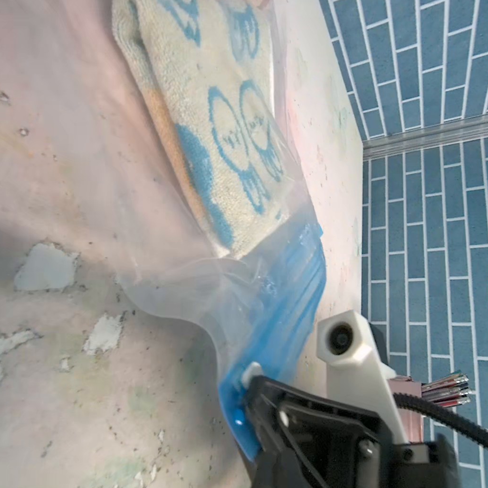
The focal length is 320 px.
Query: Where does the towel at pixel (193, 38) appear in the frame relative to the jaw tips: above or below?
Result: above
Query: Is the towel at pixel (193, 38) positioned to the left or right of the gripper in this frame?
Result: left
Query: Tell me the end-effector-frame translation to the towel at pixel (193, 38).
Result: 4.5 centimeters left, 11.6 centimeters up, 14.6 centimeters forward
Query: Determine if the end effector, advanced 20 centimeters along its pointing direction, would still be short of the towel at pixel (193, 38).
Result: no
